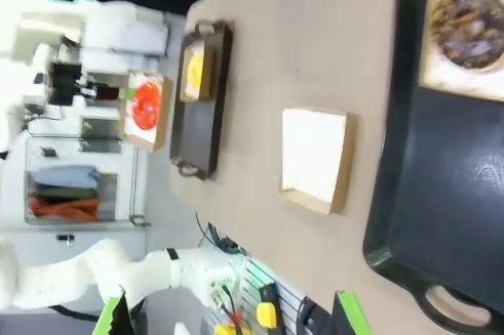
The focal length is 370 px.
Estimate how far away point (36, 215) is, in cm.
370.2
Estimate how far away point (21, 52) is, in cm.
335.5
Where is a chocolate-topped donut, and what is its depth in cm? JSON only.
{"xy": [470, 11], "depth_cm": 27.6}
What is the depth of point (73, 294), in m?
0.818
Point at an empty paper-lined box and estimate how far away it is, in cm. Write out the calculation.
Position in the image: (314, 155)
Edges: (311, 210), (320, 111)
Apparent size = sqrt((320 - 311)**2 + (210 - 111)**2) = 99 px
Real size ~ 14.6 cm
Depth = focal length * real size / apparent size = 370 * 14.6 / 99 = 54.6 cm
